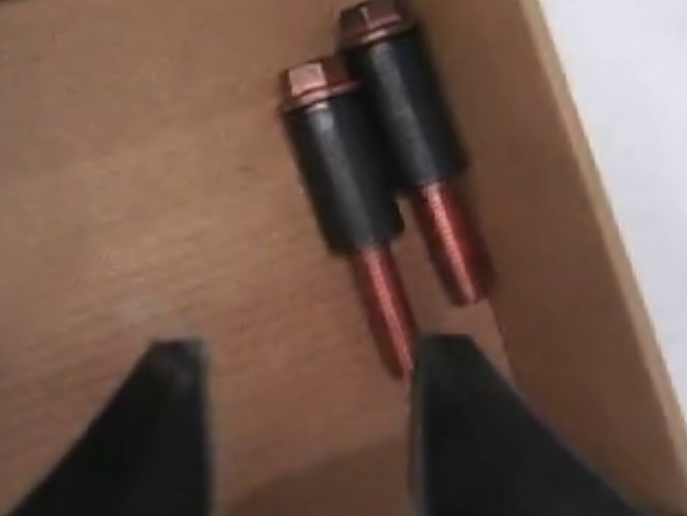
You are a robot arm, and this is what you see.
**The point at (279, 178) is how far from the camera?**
9.9 in

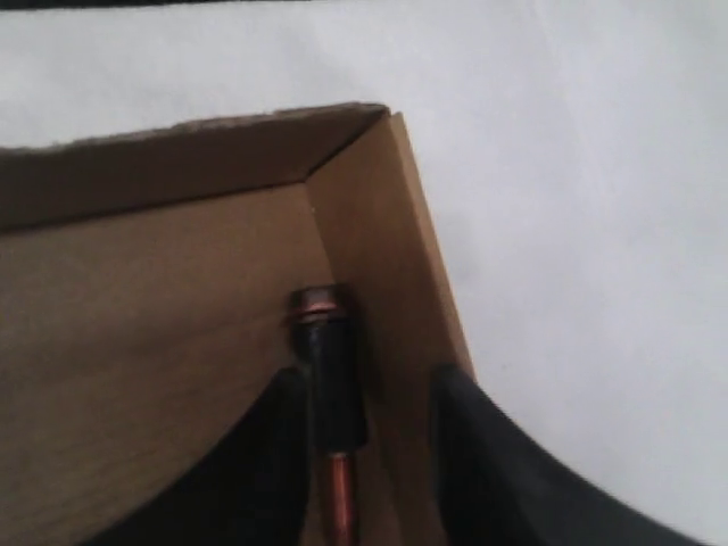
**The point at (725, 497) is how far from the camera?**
9.2 in

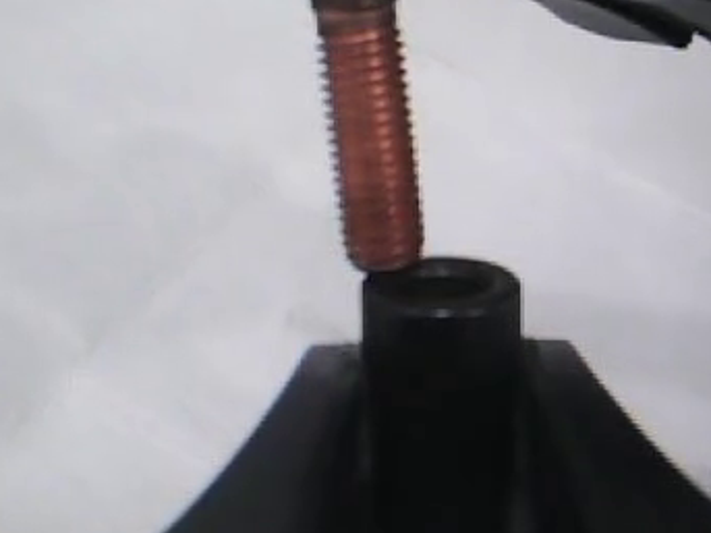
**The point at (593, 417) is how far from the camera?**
3.8 in

